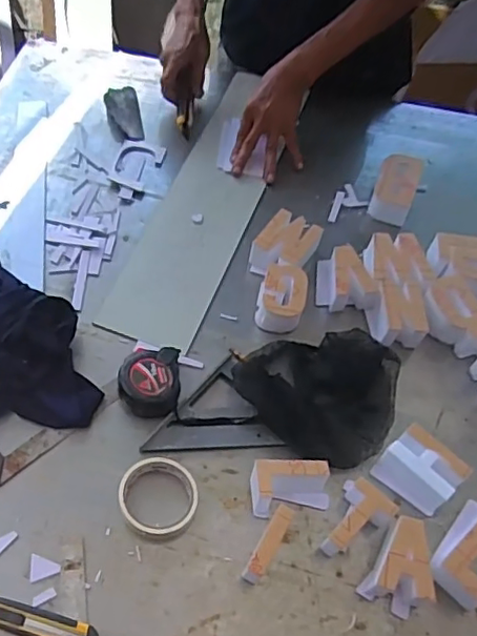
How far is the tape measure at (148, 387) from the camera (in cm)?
76.3
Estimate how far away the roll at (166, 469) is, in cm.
68.7
